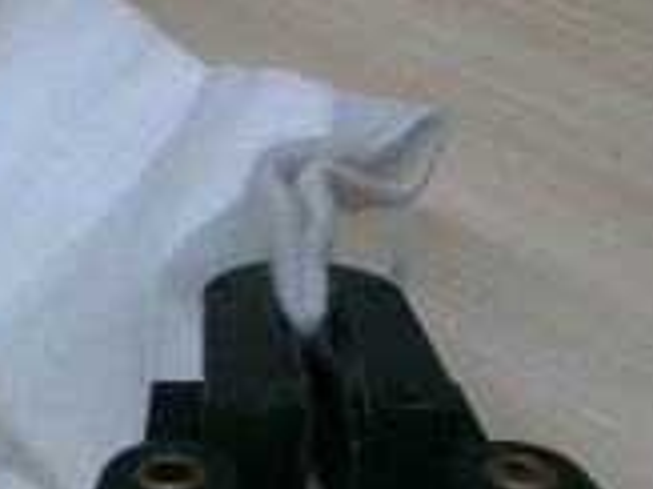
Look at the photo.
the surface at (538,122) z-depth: 0.200 m
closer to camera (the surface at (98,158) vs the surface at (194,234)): the surface at (194,234)
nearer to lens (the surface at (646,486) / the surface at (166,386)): the surface at (166,386)
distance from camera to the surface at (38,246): 0.166 m
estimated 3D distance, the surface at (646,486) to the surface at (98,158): 0.118 m
